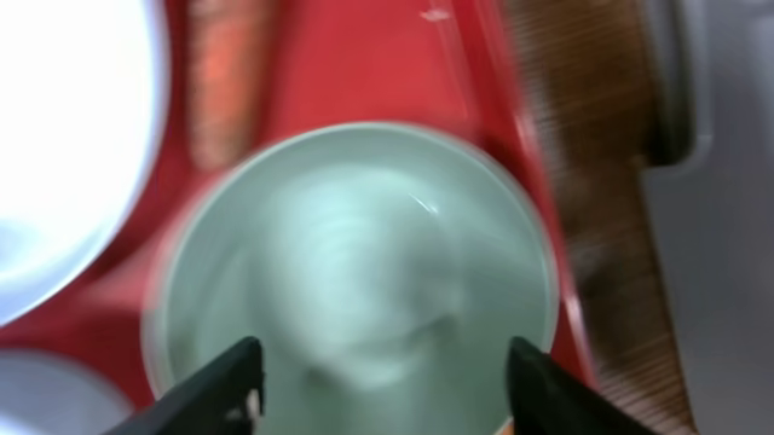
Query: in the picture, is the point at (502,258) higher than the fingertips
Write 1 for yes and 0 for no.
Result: 1
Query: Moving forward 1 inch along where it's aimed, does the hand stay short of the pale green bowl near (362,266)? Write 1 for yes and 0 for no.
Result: 1
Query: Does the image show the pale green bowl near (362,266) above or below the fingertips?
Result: above
